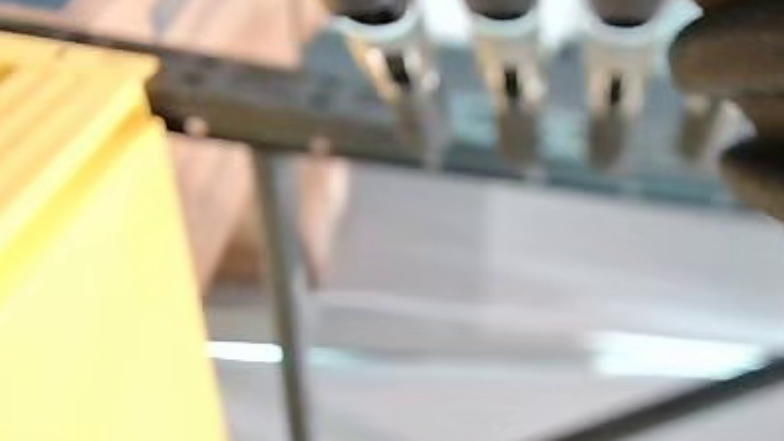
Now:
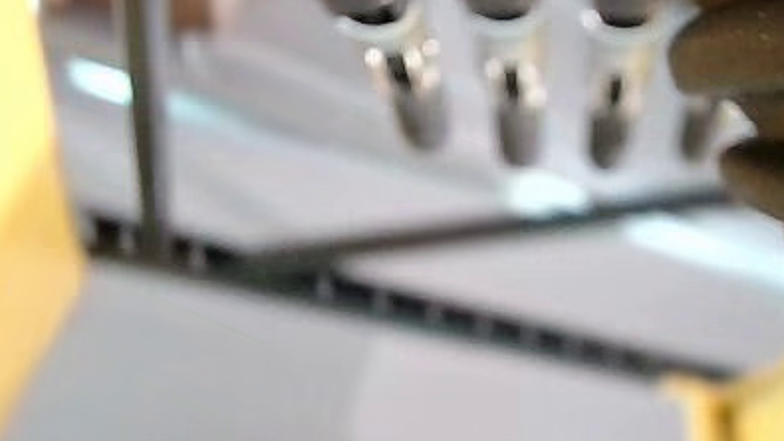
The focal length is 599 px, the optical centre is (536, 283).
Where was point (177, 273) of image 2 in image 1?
out of view
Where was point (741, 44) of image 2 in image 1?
on the gripper
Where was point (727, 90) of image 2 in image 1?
on the gripper
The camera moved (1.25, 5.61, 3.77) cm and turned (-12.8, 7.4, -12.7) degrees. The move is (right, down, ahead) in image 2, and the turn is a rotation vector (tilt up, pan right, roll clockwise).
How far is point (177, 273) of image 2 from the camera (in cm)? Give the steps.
In image 1: out of view, so can't triangulate
Depth ≈ 49.8 cm
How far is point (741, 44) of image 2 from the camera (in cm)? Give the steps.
In image 1: it moves with the camera, so can't triangulate
Depth ≈ 6.5 cm
